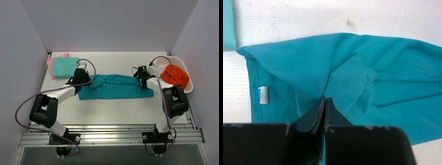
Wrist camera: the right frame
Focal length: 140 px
Distance of the white tag at (263, 95) from the lens in cm? No need to be exact.
20
Can you estimate how far the white tag at (263, 95) is from the deep teal t-shirt at (366, 65) in cm? No need to be exact.
18
